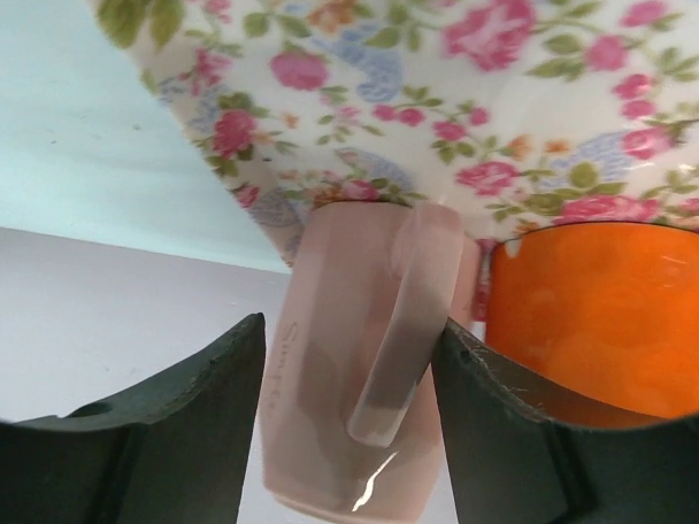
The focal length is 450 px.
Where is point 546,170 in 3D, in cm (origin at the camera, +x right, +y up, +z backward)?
(5.9, 2.7, -13.3)

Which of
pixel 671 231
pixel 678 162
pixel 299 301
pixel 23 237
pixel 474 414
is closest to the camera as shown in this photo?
pixel 474 414

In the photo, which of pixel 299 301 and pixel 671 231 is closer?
pixel 671 231

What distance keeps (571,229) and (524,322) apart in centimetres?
3.6

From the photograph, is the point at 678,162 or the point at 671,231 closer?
the point at 678,162

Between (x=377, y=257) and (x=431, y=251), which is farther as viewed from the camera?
(x=377, y=257)

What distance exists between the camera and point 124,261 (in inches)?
15.21

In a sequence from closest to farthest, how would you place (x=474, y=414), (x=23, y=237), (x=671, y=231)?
(x=474, y=414)
(x=671, y=231)
(x=23, y=237)

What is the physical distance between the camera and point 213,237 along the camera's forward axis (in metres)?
0.260

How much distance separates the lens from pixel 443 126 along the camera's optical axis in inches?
5.00

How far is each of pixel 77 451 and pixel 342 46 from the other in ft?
0.327

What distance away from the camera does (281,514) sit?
0.297 metres

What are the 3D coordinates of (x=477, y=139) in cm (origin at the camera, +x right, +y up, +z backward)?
(3.7, 3.5, -12.8)

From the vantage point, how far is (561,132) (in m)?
0.118

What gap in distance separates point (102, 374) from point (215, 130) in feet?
0.965

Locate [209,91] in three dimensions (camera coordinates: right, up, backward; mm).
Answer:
(-41, 50, -133)

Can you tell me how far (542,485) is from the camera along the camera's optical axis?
62 millimetres

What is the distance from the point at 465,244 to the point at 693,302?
0.075 metres

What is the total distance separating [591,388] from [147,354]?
324 millimetres

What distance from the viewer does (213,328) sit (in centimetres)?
35.4

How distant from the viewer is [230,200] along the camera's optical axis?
21.1 cm

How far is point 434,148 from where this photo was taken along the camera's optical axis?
0.136 m

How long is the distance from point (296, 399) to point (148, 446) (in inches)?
3.77
